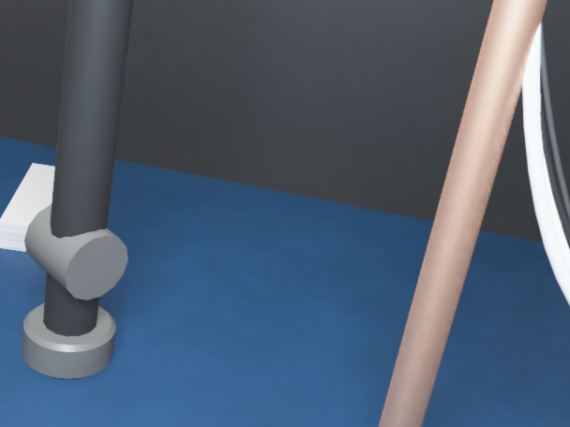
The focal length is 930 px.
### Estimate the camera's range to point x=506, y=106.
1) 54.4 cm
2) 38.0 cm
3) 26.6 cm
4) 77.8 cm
1

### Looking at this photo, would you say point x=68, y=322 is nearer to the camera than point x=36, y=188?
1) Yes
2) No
1

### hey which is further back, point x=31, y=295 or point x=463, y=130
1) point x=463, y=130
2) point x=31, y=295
2

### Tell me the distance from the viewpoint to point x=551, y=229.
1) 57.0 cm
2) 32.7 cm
1

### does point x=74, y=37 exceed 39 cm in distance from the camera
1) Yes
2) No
1

